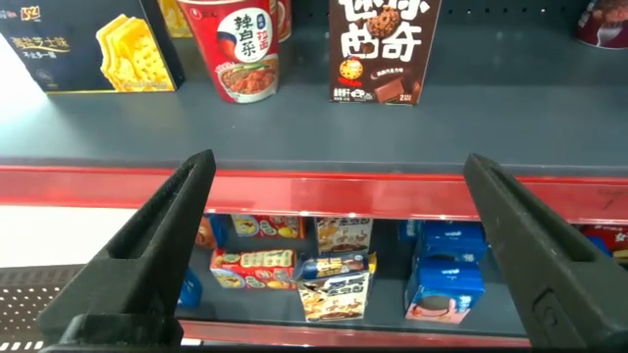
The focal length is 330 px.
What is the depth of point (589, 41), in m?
0.40
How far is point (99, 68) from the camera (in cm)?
33.7
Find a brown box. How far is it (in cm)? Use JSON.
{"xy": [380, 28], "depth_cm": 27.1}
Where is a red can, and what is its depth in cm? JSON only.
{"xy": [232, 24], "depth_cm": 26.6}
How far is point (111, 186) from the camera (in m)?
0.29
